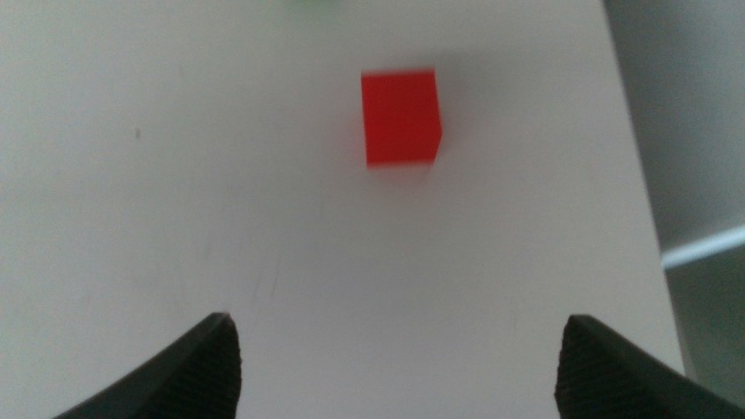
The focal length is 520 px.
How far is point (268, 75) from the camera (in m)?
0.407
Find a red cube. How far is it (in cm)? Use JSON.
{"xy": [401, 116], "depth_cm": 33.7}
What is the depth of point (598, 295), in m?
0.350
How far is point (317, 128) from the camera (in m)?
0.391
